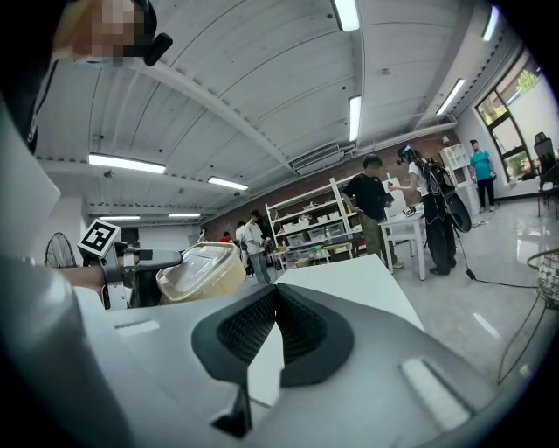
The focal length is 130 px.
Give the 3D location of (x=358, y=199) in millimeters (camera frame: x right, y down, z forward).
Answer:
(1207, -329, 1794)

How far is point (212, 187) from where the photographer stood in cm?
338.6

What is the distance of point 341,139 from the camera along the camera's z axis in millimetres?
2735

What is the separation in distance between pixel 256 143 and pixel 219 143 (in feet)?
2.333

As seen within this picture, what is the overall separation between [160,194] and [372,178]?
484.4cm

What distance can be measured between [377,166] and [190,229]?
6.286m

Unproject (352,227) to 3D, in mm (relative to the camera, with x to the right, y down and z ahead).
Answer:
(1774, 148, 2913)

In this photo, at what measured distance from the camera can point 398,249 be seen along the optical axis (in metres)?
2.195

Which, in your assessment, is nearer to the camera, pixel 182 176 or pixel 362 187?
pixel 362 187

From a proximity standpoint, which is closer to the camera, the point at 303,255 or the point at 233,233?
the point at 303,255

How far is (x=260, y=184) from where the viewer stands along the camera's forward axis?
4316 millimetres

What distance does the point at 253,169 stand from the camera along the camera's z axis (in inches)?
130.65

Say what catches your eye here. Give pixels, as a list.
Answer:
- tub (201,270)

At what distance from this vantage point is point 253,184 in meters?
4.136

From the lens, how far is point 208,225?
18.772ft

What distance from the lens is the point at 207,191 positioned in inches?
145.90

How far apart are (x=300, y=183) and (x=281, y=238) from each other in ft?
5.877

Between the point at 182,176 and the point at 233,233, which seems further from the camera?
the point at 233,233
